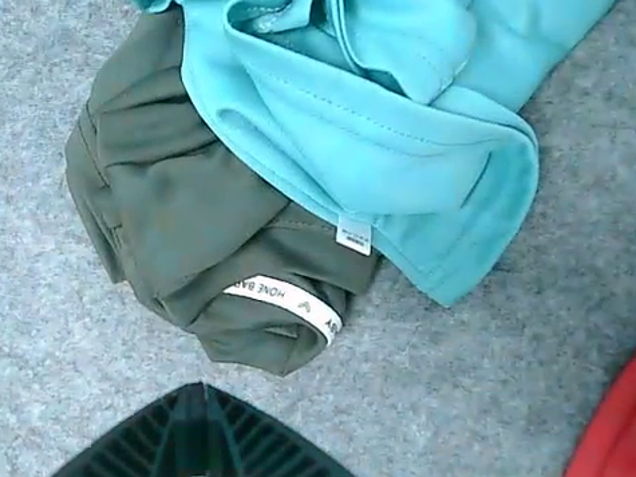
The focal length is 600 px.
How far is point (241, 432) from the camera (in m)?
0.12
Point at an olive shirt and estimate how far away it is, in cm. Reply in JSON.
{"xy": [201, 231], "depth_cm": 23.0}
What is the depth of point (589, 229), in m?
0.25
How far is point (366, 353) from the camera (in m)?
0.26
